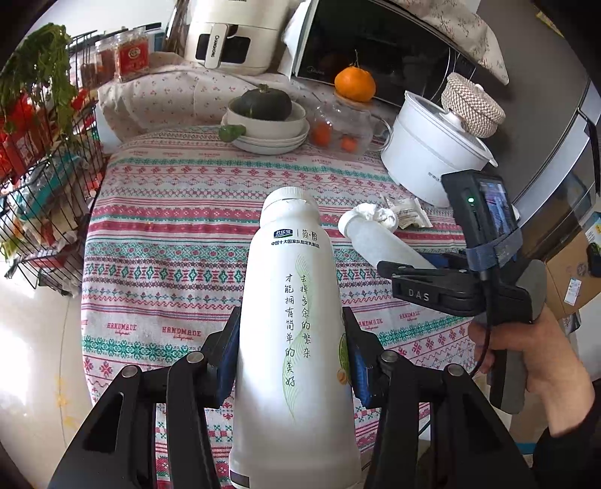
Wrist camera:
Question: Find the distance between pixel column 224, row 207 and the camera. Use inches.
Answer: From the viewpoint of this photo, pixel column 224, row 207 is 12.3 inches away.

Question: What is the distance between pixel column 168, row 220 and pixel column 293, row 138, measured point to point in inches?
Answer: From pixel column 168, row 220 to pixel column 293, row 138 it is 9.9 inches.

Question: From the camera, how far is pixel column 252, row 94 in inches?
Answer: From the look of it, pixel column 252, row 94 is 13.6 inches from the camera.

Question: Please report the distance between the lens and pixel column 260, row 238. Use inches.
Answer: Along the camera's viewing axis, pixel column 260, row 238 is 4.2 inches out.

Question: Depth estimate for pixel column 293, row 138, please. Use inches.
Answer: The z-distance from the camera to pixel column 293, row 138 is 14.9 inches.

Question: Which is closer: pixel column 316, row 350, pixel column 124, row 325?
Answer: Depth-wise, of pixel column 316, row 350 and pixel column 124, row 325, the nearer is pixel column 316, row 350.

